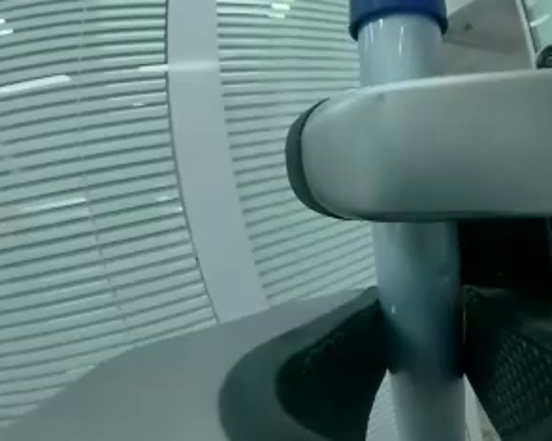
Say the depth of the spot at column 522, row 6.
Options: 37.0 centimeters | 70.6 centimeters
70.6 centimeters
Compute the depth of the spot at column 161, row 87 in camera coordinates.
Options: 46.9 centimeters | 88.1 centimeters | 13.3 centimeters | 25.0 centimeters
46.9 centimeters
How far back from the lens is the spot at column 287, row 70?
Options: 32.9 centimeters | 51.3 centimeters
51.3 centimeters
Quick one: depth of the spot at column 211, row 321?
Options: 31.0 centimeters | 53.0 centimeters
53.0 centimeters
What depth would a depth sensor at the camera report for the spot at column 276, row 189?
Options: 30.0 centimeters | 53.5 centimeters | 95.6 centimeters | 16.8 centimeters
53.5 centimeters
